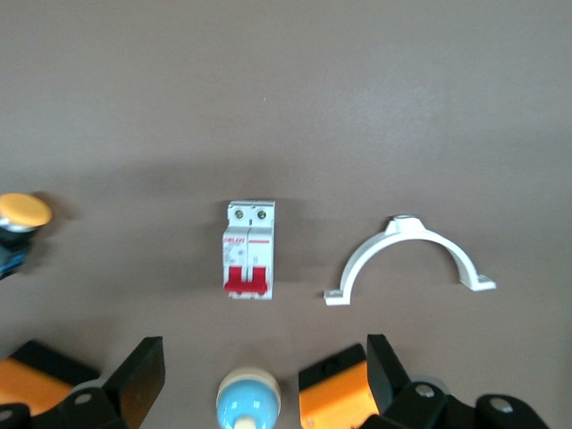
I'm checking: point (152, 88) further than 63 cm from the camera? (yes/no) No
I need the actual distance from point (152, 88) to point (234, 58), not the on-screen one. ~7.5 cm
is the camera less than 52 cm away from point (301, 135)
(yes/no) Yes
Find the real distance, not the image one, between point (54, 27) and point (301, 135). ~22.4 cm
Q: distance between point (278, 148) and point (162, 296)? ~17.9 cm
